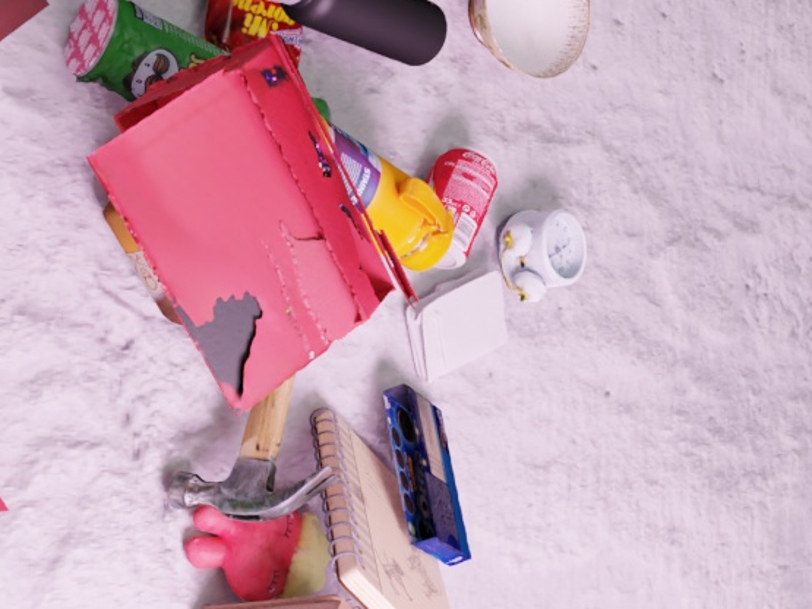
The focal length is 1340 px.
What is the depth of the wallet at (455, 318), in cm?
127.9
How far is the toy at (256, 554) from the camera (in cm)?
113.0
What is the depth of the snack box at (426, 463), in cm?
119.7
